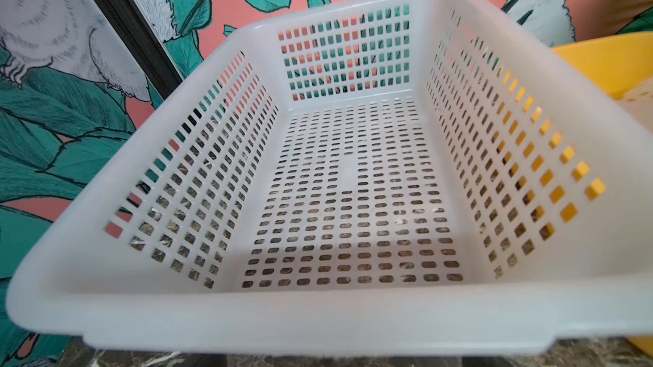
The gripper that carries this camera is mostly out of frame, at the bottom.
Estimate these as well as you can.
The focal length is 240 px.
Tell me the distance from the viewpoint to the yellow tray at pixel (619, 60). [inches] About 8.6 in
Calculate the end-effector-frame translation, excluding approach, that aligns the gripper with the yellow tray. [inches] 9.8 in right, 4.0 in up
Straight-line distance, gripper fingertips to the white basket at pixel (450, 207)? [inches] About 5.9 in
